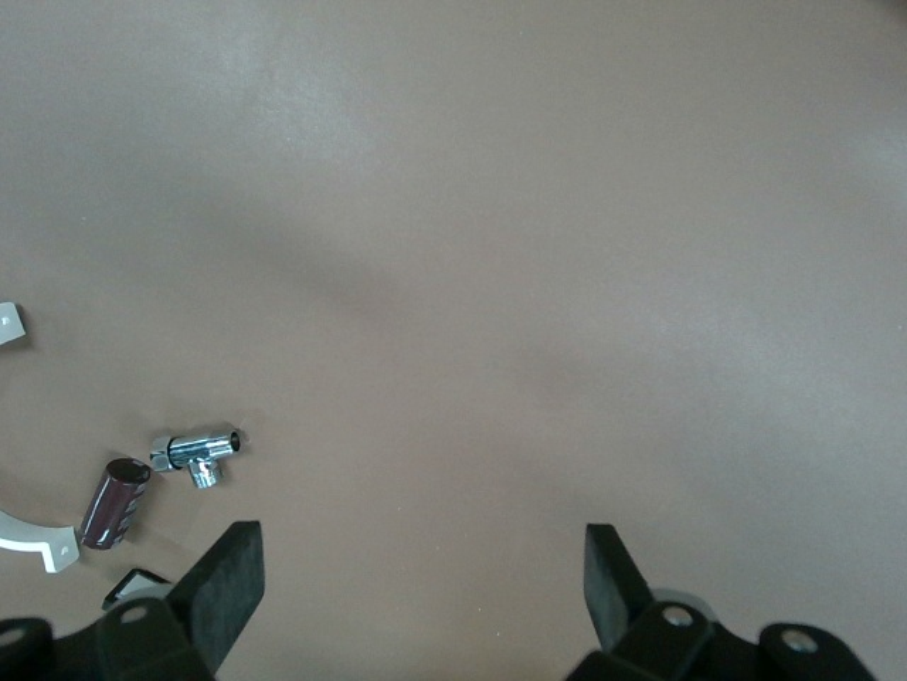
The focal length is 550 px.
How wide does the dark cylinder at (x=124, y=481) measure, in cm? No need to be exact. Around 3 cm across.
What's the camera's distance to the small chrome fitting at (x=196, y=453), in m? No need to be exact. It's roughly 0.38 m from the lens.
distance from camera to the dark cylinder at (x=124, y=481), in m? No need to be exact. Close to 0.39 m.
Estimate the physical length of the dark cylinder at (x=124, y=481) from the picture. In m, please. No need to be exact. Somewhere around 0.07 m.
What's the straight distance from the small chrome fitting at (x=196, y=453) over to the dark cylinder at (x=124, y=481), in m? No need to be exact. ~0.06 m
